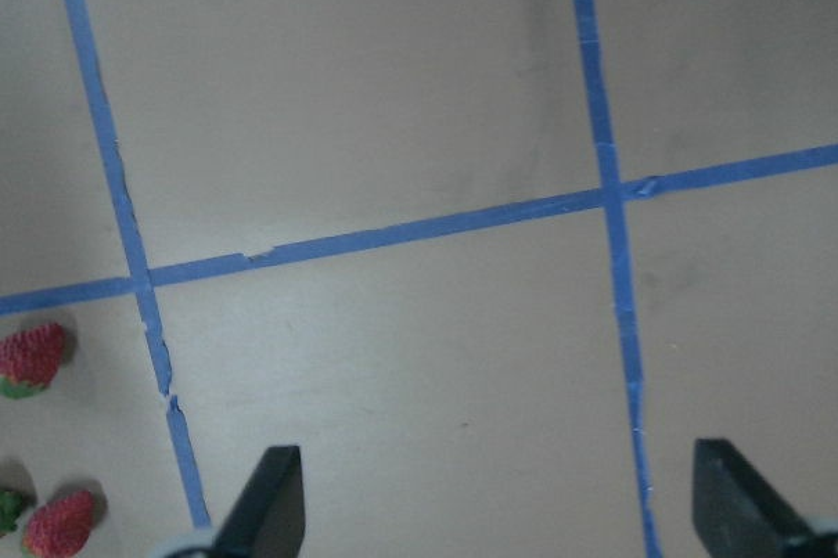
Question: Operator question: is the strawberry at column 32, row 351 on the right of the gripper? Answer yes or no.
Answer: no

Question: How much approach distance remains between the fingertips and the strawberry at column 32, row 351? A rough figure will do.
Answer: roughly 15 centimeters

